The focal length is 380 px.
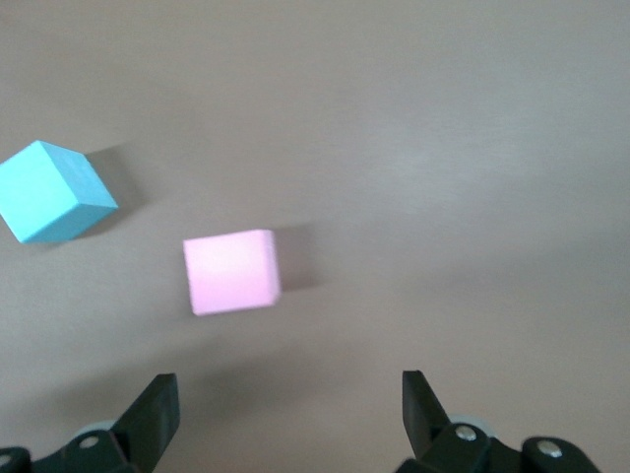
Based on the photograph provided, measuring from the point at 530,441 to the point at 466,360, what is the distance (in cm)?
26.9

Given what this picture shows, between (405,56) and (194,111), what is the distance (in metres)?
0.20

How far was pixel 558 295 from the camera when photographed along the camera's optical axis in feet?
1.14

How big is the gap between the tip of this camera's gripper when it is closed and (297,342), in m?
0.20

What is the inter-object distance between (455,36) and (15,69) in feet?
1.37

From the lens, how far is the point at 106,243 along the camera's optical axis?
360 millimetres

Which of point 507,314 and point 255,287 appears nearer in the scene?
point 255,287

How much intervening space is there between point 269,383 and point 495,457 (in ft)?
0.93

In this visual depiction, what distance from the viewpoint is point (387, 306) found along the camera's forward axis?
13.87 inches

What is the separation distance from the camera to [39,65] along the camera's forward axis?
360 mm

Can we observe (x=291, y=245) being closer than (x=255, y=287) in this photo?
No

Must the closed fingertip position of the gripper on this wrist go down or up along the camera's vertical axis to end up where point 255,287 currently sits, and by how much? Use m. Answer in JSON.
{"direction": "up", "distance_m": 0.022}

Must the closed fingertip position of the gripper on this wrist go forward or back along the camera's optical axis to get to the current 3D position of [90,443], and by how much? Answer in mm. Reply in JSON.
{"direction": "back", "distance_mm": 63}

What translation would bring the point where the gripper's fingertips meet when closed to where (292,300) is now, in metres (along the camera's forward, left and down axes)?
(0.191, 0.012, -0.002)

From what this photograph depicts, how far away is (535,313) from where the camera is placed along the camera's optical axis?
34.8 centimetres

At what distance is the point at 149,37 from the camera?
1.177ft

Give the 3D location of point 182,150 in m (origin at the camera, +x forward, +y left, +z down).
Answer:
(0.358, 0.127, -0.083)

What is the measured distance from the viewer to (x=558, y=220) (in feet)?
1.14

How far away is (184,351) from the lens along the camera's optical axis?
35.8cm

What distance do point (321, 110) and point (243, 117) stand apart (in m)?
0.07

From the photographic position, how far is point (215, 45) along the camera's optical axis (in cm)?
35.7

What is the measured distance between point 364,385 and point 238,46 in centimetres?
33.8

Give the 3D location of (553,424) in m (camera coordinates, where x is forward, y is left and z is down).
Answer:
(0.347, -0.217, 0.171)

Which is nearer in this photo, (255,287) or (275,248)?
(255,287)

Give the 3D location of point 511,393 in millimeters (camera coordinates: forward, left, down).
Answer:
(348, -179, 143)
